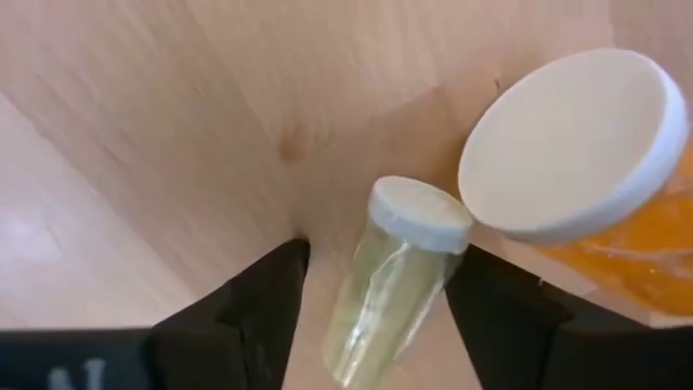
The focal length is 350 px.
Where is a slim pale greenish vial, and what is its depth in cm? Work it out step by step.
Location: (395, 275)
Edges: (349, 274), (434, 301)
Size in the image = √((434 − 349)² + (301 − 274)²) = 89 px
Actual size ≈ 2.5 cm
Depth = focal length × actual size / size in the image = 350 × 2.5 / 89 = 9.8 cm
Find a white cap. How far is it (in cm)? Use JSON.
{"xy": [563, 146], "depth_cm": 6.8}
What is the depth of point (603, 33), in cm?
8.9
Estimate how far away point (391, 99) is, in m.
0.087
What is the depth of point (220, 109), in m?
0.081
